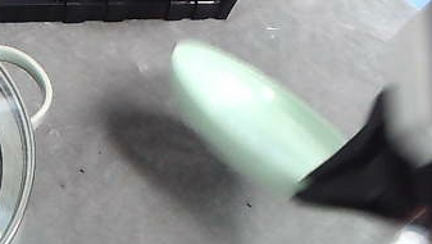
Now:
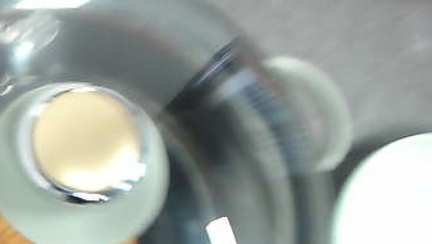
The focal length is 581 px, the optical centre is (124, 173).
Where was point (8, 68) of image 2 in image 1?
out of view
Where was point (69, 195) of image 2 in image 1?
out of view
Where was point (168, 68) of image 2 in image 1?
out of view
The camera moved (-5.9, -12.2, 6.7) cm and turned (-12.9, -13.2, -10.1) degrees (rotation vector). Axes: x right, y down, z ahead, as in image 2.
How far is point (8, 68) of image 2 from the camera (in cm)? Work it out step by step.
In image 1: out of view, so can't triangulate
Depth ≈ 32.1 cm
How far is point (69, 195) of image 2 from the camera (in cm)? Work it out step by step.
In image 1: out of view, so can't triangulate
Depth ≈ 20.0 cm
